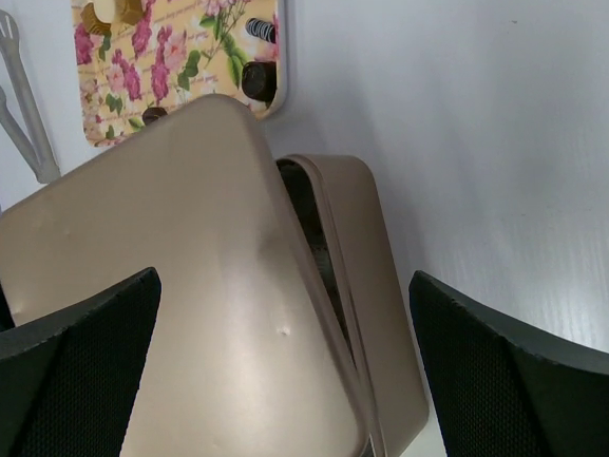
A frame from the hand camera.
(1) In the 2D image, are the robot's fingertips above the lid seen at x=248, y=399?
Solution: yes
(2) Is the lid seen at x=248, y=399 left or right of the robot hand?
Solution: left
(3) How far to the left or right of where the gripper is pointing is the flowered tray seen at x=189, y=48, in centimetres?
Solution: left by 8.2
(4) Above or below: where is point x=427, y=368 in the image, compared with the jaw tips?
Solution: below
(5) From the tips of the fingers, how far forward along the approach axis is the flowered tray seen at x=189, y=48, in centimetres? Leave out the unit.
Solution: 25.3
